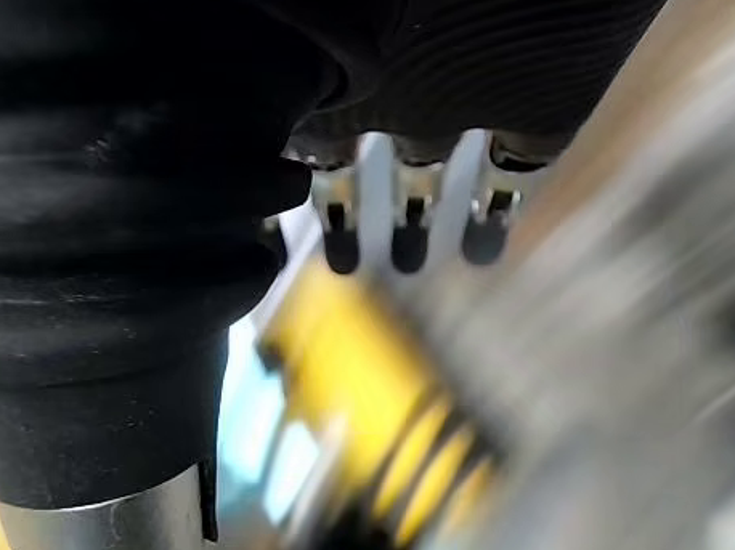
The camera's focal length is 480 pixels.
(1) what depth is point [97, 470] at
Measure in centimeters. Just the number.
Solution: 6.0
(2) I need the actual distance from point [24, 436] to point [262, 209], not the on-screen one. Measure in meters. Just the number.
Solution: 0.042
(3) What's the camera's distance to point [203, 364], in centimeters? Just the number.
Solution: 6.6
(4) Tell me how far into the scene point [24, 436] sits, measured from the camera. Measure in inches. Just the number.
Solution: 2.2
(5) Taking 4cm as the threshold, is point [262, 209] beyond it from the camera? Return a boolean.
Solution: True
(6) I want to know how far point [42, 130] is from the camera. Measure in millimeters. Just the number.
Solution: 50
